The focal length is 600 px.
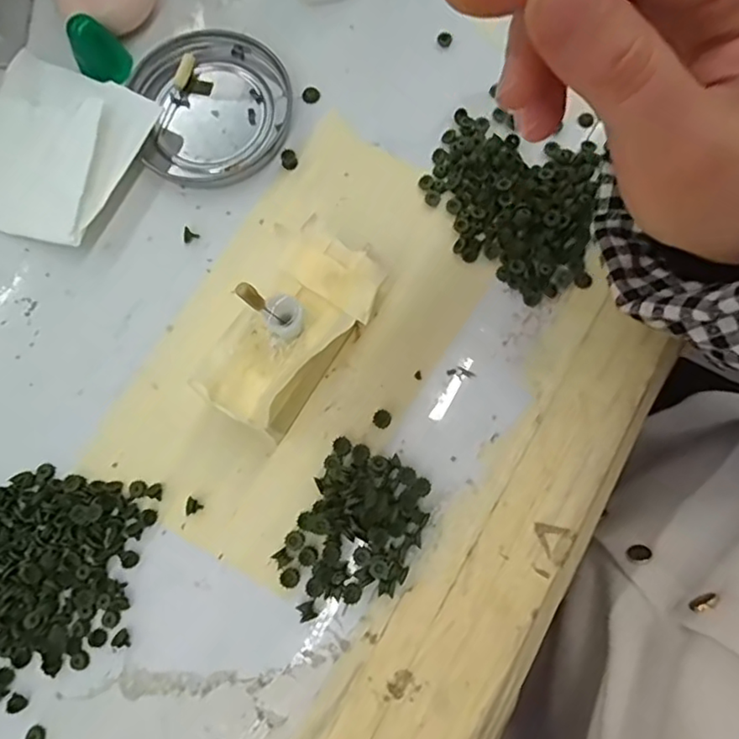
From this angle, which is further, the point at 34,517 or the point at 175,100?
the point at 175,100

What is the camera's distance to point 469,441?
0.254 meters

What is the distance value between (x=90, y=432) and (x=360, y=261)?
0.454ft

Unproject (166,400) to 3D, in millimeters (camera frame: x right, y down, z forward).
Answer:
(-89, 13, 264)

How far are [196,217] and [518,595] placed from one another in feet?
0.710

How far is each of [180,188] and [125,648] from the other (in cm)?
20.1

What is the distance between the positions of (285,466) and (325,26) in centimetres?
21.8

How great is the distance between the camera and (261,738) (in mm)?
232

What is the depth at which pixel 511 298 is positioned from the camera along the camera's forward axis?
0.874 feet

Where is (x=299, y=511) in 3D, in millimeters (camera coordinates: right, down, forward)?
(-29, 58, 248)

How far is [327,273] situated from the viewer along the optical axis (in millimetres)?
237

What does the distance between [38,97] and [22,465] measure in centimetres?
17.3

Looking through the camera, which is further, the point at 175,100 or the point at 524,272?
the point at 175,100

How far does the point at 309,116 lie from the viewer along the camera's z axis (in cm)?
29.0

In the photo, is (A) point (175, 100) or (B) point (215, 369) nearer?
(B) point (215, 369)

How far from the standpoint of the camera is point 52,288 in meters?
0.277

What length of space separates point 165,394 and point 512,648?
17.8cm

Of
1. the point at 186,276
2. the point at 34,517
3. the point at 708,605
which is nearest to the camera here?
the point at 708,605

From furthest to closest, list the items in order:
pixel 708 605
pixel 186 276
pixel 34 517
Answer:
pixel 186 276 > pixel 34 517 > pixel 708 605

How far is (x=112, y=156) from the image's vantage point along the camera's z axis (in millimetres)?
272

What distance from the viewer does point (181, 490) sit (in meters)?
0.253

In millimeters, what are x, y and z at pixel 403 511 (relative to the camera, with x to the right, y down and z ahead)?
(13, 56, 238)

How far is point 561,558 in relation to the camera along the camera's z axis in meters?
0.241
